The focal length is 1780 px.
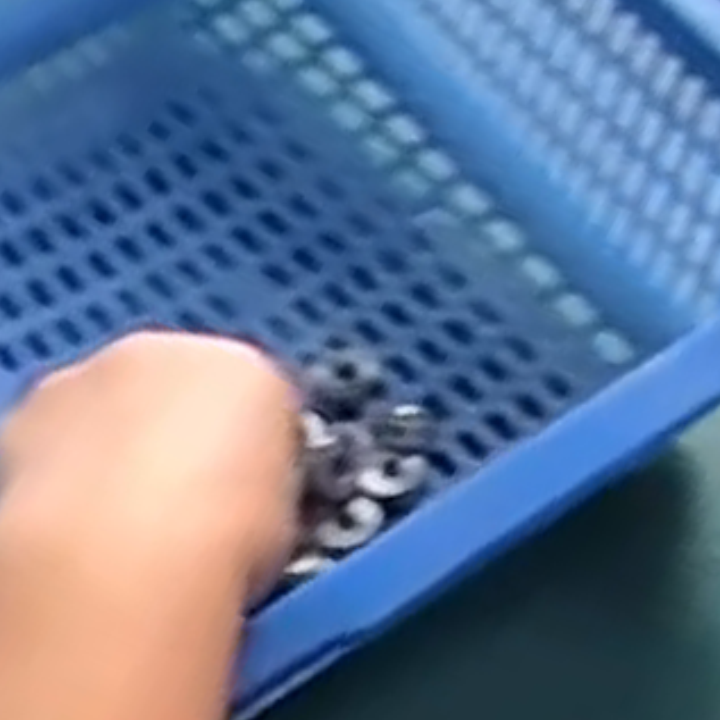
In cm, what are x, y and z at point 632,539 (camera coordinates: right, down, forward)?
(8.4, 5.6, 54.7)

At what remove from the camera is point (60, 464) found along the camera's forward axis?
1.369ft

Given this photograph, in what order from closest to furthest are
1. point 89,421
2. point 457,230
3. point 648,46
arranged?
point 89,421 < point 648,46 < point 457,230

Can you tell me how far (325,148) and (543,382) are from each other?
4.82 inches

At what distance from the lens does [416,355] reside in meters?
0.602

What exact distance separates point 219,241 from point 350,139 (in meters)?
0.059

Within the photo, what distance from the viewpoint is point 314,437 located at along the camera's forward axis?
21.98 inches

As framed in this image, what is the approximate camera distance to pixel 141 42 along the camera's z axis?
27.18 inches

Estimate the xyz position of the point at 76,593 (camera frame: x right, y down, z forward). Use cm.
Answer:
(-5.9, 4.9, 37.9)

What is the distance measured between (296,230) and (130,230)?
0.059 m

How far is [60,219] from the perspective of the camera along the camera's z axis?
64.6cm

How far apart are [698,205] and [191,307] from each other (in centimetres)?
18.1

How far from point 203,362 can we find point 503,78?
18.5cm

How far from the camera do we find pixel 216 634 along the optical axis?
0.391 m

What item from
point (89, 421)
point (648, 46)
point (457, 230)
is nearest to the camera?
point (89, 421)

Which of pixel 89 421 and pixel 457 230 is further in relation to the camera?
pixel 457 230

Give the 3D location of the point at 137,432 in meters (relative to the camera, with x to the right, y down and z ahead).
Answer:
(-0.053, 0.018, 0.433)

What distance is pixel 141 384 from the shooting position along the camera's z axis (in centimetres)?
45.1

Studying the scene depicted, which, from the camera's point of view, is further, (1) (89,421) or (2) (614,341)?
(2) (614,341)

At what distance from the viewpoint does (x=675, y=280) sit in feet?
1.849

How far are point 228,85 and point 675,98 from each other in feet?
0.658

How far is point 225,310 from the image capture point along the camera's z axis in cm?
61.9
